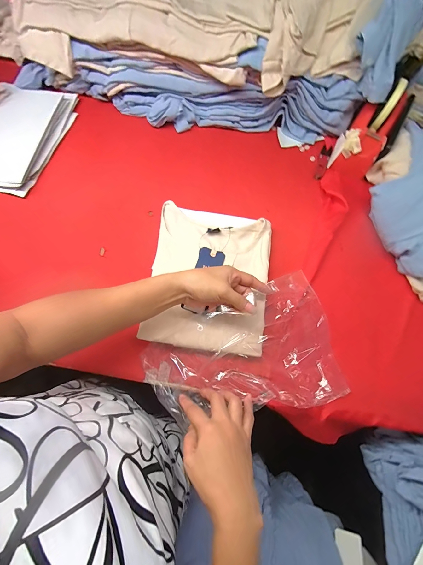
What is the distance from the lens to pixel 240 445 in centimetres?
29.4

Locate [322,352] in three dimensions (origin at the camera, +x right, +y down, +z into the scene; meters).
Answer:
(0.187, 0.117, 0.407)

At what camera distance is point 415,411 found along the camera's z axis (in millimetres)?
395

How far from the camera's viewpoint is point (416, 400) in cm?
40.0

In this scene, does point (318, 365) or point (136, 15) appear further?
point (136, 15)

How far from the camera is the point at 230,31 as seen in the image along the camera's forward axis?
17.78 inches

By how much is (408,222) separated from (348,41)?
0.346 metres

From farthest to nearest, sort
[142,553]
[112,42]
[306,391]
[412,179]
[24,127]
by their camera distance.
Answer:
[24,127]
[112,42]
[412,179]
[306,391]
[142,553]

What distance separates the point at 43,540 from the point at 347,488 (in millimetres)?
784

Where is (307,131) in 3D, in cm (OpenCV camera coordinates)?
(22.5, -35.3, 56.7)

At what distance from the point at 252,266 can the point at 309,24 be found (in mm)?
443

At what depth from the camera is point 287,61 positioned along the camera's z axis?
0.449 meters

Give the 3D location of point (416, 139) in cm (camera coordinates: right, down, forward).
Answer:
(39.9, -27.7, 47.1)

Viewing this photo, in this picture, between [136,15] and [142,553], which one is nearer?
[142,553]

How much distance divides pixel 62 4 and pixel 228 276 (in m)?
0.673

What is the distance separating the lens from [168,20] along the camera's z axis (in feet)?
1.501

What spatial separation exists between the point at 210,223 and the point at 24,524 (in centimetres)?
42.3

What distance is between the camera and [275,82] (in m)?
0.470

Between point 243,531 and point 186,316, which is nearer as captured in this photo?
point 243,531

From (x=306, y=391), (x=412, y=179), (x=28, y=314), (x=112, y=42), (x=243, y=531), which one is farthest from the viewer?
(x=112, y=42)

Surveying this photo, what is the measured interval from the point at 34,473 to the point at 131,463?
0.112m

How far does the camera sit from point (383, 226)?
1.545ft

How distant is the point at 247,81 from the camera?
0.497 m
